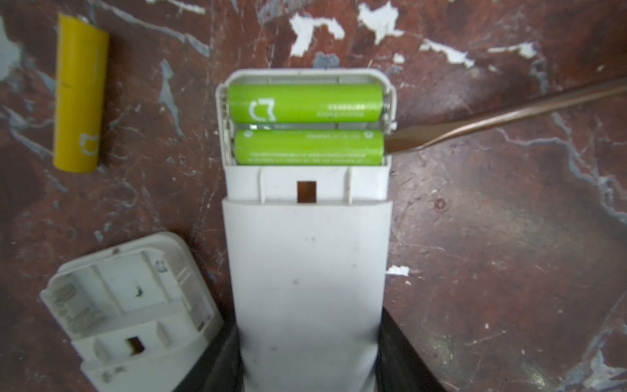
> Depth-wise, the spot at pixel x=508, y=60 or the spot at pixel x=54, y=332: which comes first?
The spot at pixel x=508, y=60
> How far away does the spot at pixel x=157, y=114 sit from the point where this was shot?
7.6 cm
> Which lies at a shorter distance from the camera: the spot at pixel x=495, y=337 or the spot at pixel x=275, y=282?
The spot at pixel x=275, y=282
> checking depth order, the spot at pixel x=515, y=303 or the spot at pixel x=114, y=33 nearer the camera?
The spot at pixel x=114, y=33
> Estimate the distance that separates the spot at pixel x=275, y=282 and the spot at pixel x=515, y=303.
10.2 cm
